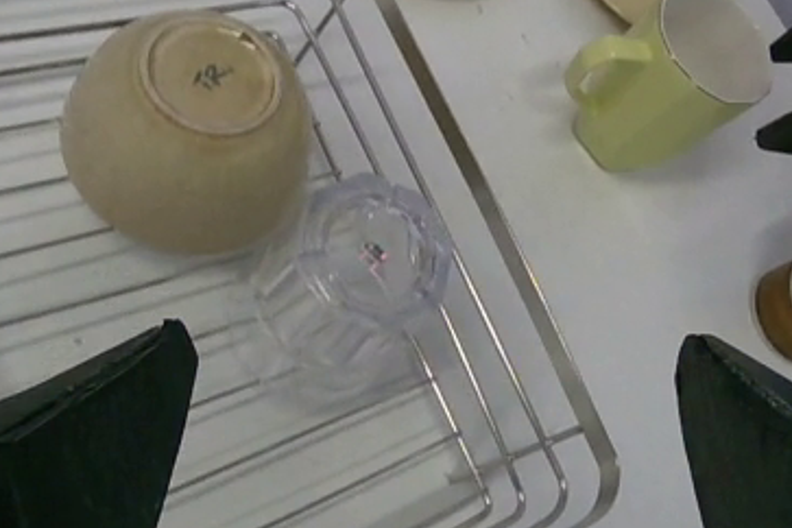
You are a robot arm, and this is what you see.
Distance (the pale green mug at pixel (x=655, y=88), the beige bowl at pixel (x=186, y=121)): 26.1 cm
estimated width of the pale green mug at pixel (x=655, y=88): 7.7 cm
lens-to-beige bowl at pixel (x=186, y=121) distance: 35.4 cm
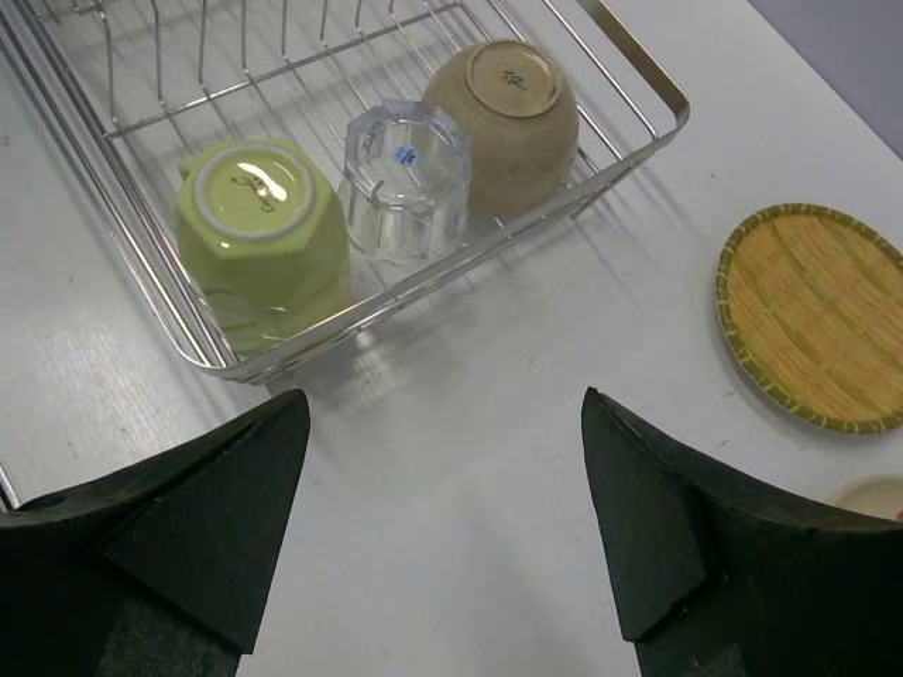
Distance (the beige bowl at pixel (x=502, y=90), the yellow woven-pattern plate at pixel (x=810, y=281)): 28.0 cm
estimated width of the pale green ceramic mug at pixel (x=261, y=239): 7.1 cm
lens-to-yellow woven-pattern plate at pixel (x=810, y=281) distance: 42.3 cm
